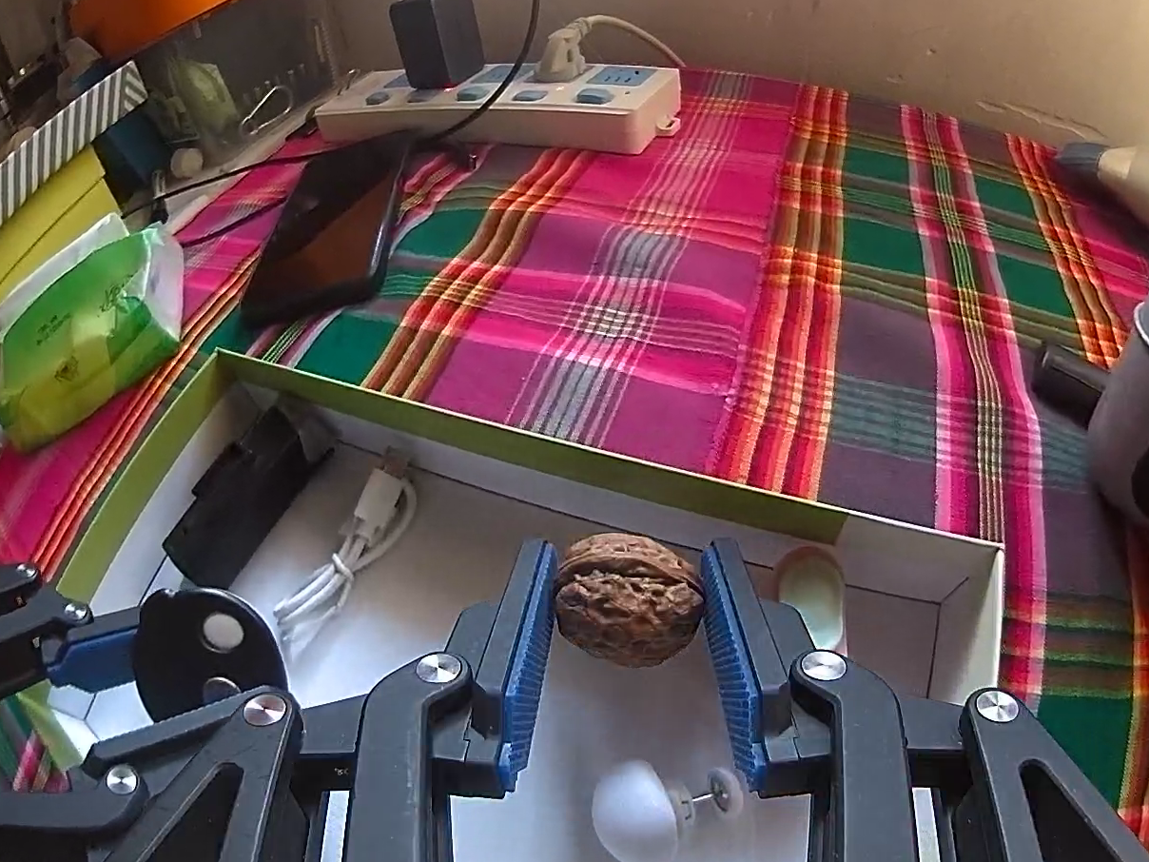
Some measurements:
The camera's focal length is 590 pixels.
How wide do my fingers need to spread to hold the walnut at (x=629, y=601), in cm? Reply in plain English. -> To fit around the walnut at (x=629, y=601), the fingers should spread 3 cm.
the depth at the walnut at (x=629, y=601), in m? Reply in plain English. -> The distance from the camera to the walnut at (x=629, y=601) is 0.10 m.
